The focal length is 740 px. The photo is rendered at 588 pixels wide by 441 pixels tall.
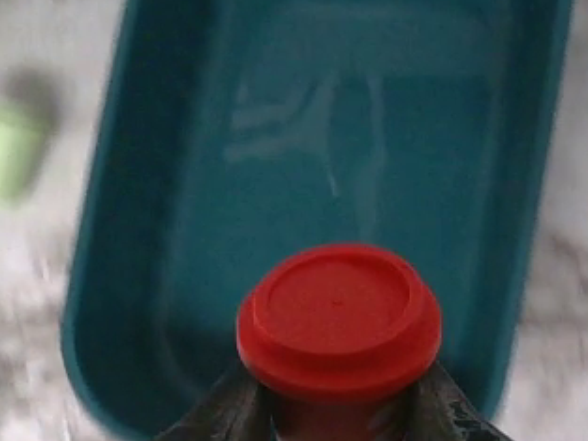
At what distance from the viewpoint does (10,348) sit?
35.0 cm

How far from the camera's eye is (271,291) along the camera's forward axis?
0.128m

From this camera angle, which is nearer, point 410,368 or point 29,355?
point 410,368

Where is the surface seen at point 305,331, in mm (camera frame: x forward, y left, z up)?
(118, -2, -18)

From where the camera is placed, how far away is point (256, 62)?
34.6cm

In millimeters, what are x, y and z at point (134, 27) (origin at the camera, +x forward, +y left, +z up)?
(291, 60, 72)

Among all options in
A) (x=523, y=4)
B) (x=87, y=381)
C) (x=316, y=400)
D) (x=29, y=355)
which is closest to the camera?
(x=316, y=400)

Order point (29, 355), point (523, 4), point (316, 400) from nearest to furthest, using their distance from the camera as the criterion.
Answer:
1. point (316, 400)
2. point (523, 4)
3. point (29, 355)

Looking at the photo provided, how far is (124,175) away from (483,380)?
0.159 meters

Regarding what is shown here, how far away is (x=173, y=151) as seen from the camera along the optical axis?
0.333m

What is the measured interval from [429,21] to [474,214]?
8.9 centimetres

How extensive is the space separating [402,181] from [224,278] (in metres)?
0.090

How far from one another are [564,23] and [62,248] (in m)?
0.238

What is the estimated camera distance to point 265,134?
0.340m

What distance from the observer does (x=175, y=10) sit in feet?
1.043

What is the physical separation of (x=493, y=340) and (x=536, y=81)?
99 millimetres

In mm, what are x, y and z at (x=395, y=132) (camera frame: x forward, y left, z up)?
(329, -45, 38)

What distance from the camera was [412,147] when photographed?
326 mm

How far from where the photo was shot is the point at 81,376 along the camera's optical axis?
10.75 inches

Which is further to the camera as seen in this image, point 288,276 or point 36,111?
point 36,111

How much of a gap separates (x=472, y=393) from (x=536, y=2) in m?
0.158

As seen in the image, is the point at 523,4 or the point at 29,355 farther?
the point at 29,355

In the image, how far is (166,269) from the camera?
0.338 meters
